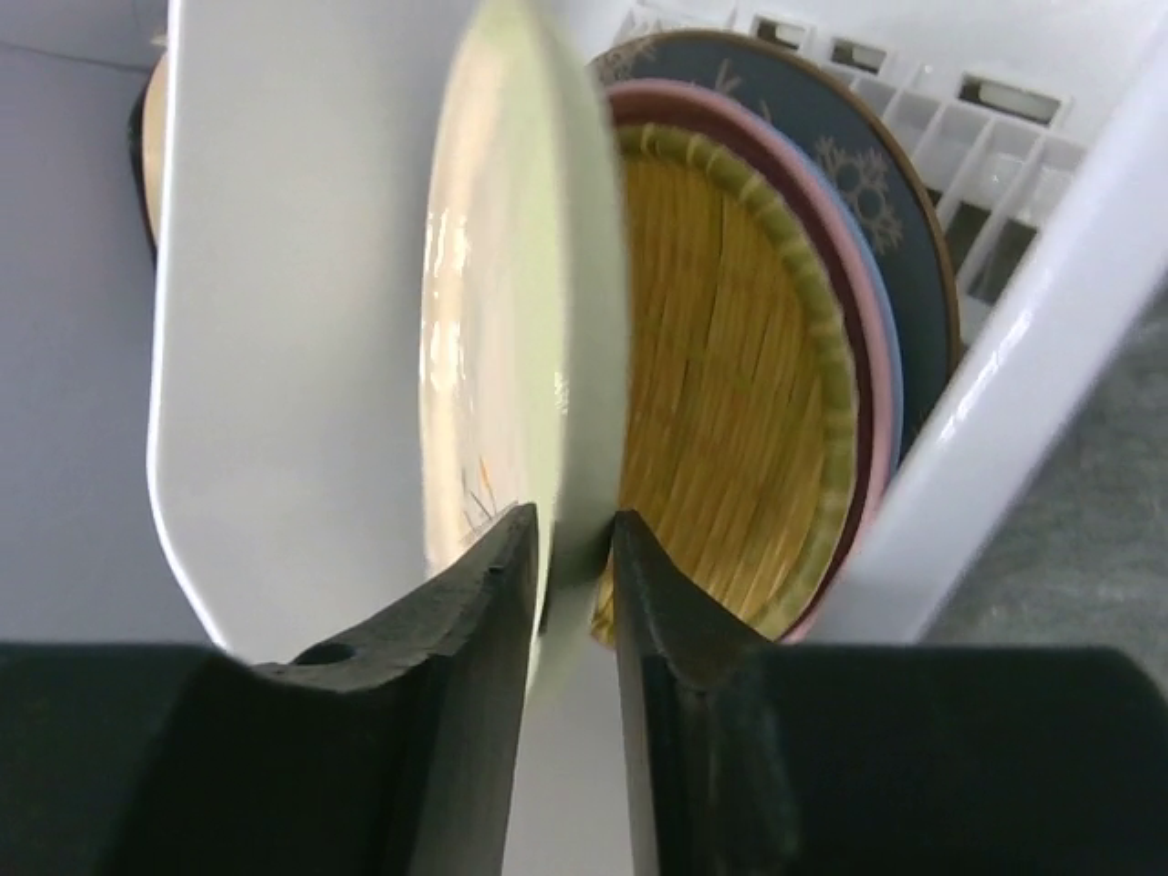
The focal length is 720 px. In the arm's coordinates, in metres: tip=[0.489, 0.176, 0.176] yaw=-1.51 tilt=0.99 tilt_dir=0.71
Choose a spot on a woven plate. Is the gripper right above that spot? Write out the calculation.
Woven plate: pixel (740, 442)
Where the gripper would land: (572, 523)
Error right in the image ≈ -0.014 m, ignoring height (the point only appears right of the landing spot because of the viewpoint)
Error up in the image ≈ 0.005 m
Image right, in the arm's axes = (cos(yaw), sin(yaw)) = (cos(-1.51), sin(-1.51)) = (0.061, -0.998)
Image up, in the arm's axes = (-sin(yaw), cos(yaw)) = (0.998, 0.061)
Move = error right · image right + error up · image up = -0.014 · (0.061, -0.998) + 0.005 · (0.998, 0.061) = (0.004, 0.014) m
Goal = tip + move = (0.489, 0.176) + (0.004, 0.014) = (0.493, 0.190) m
Distance to move = √(0.004² + 0.014²) = 0.015 m
Lined up (within 0.02 m)? 0.015 < 0.02, so yes
